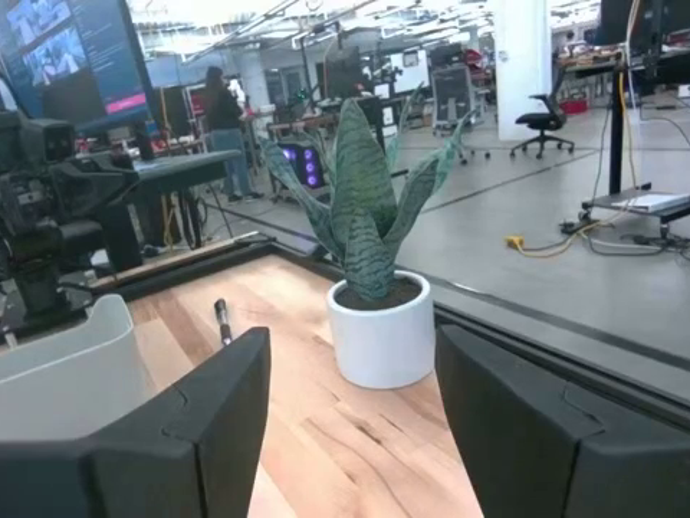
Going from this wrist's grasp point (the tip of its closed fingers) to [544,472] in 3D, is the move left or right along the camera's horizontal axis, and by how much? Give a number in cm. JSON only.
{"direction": "right", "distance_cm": 2.7}

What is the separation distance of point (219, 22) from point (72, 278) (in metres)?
4.637

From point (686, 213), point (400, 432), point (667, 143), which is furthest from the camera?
point (667, 143)

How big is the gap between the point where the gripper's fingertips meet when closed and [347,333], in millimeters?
310

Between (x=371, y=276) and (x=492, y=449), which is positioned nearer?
(x=492, y=449)

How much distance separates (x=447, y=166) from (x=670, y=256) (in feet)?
9.246

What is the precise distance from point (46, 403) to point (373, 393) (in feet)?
0.943

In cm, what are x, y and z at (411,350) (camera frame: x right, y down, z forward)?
(5.7, 7.9, 40.9)

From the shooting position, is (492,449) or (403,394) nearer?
(492,449)

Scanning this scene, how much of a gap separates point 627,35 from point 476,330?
3090 millimetres

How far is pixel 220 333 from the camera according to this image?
1.810ft

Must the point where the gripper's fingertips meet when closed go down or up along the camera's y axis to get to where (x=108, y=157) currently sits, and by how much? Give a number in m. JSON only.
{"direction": "up", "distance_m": 0.150}

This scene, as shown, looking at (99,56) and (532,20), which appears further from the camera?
(532,20)

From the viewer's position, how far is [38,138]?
530 mm

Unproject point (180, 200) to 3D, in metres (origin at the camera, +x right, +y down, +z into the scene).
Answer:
(-0.495, -0.174, 1.367)

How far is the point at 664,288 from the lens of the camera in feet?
7.750

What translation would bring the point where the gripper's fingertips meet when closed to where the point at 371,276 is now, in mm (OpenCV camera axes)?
(21, -4, 300)

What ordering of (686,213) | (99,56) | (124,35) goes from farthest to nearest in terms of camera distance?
(686,213), (99,56), (124,35)

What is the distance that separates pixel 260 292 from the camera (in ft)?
2.195

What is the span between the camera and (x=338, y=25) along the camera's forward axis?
4.855m

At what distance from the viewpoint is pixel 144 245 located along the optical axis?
3.776 feet

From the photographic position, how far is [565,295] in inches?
96.37

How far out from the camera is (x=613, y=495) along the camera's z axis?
0.055 meters

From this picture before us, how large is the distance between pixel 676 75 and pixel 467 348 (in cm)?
336.7

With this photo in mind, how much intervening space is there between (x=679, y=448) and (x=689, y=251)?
3211 mm

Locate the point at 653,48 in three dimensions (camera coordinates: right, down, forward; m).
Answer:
(1.712, -1.175, 2.739)

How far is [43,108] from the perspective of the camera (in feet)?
4.159
